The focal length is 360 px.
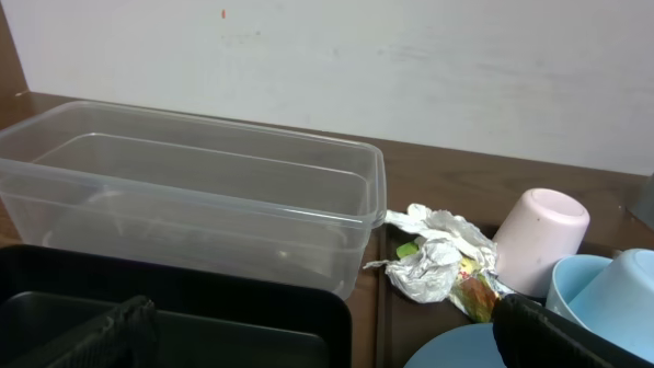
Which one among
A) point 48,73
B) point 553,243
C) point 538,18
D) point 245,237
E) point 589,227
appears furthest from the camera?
point 48,73

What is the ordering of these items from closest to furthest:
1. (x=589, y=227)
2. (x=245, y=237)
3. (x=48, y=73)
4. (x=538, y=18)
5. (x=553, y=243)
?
(x=245, y=237)
(x=553, y=243)
(x=589, y=227)
(x=538, y=18)
(x=48, y=73)

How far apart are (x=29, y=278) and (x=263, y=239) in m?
0.19

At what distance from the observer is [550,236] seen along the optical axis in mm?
307

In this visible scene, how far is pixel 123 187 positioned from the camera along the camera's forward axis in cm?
25.0

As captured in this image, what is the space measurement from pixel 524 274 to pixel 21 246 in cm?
41.9

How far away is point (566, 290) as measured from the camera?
30.9cm

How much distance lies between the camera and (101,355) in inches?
2.90

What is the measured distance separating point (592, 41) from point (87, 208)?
0.67m

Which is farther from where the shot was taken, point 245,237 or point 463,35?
point 463,35

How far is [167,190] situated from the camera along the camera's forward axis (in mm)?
252

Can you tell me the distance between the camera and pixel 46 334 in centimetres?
24.7

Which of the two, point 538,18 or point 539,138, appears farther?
point 539,138

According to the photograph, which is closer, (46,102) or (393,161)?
(393,161)

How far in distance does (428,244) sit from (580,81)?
1.449ft

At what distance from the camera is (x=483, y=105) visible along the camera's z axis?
575 millimetres

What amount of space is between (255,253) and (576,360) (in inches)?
9.56

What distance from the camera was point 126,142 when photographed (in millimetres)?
374

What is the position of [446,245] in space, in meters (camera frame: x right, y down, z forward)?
(0.105, 0.055, 0.313)

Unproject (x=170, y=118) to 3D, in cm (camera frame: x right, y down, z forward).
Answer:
(-15.8, -6.6, 35.7)

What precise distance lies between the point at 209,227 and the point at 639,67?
655mm

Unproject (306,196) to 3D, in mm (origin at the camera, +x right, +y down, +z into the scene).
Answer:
(-23, 14, 385)

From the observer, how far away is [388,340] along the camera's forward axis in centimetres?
27.6
